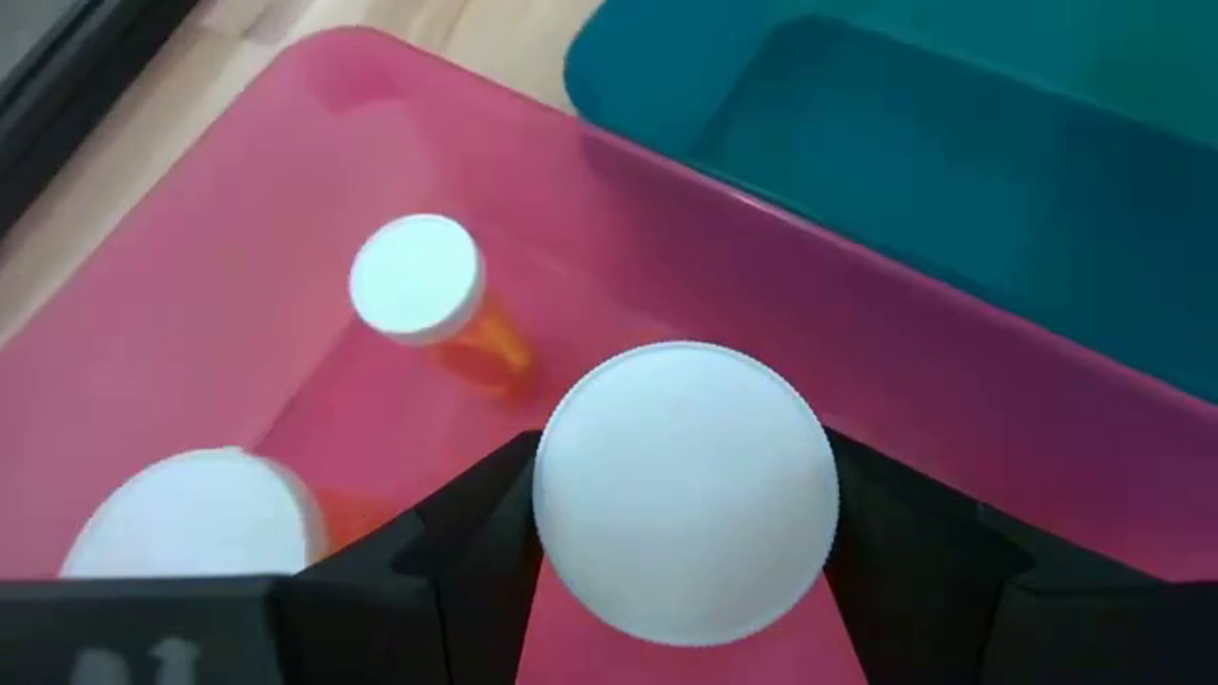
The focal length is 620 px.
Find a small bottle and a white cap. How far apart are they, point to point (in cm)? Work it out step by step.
Small bottle: pixel (425, 303), depth ≈ 12.0 cm
White cap: pixel (687, 472), depth ≈ 9.2 cm
Offset in the image plane ≈ 5.5 cm
Depth offset = 12.0 - 9.2 = 2.8 cm
Distance = √(offset in the image plane² + depth offset²) = √(5.5² + 2.8²) = 6.2 cm
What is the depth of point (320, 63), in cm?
14.6
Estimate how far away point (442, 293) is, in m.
0.120
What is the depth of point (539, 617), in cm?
15.8
